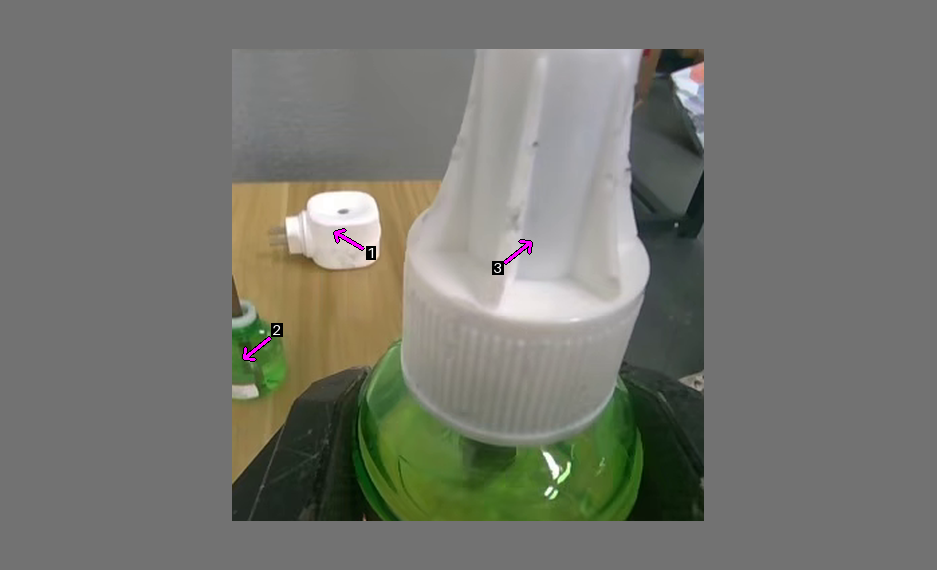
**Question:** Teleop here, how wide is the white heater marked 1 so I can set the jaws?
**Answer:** The physical width of the white heater marked 1 comes out to 2.3 inches.

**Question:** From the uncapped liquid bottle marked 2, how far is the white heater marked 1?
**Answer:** The straight-line distance between the uncapped liquid bottle marked 2 and the white heater marked 1 is 5.3 inches.

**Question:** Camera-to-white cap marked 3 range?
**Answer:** From where the picture was taken, the white cap marked 3 is about 2.2 inches away.

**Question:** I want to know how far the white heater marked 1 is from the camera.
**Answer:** The white heater marked 1 lies at roughly 14.9 inches from the camera.

